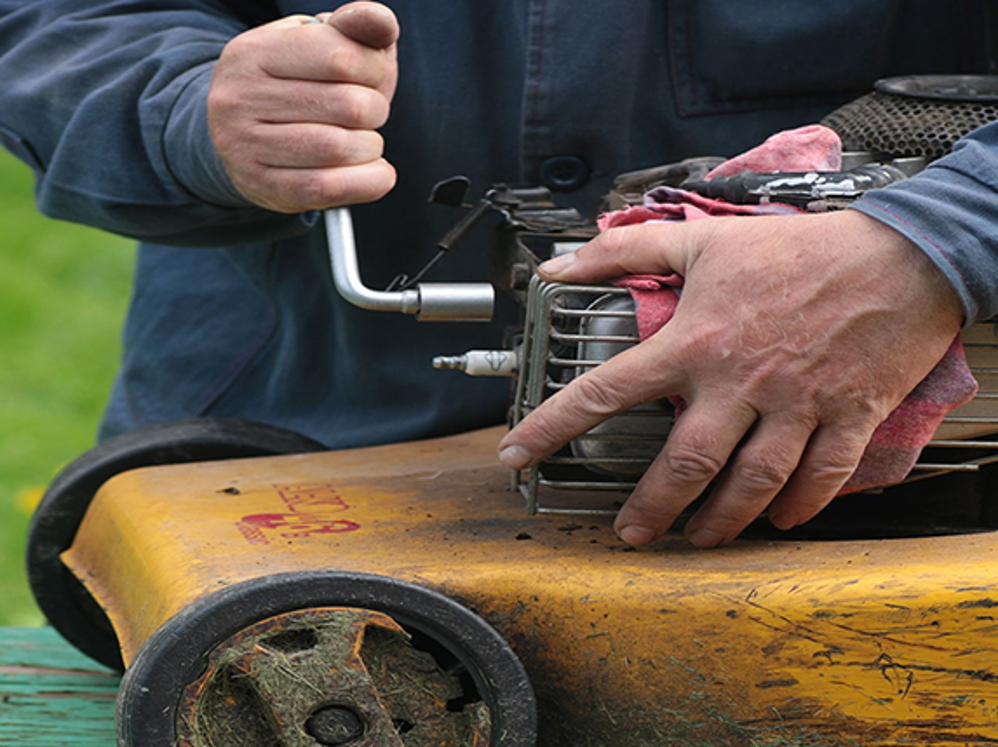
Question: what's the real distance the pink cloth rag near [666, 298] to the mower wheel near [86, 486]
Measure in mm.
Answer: roughly 342 millimetres

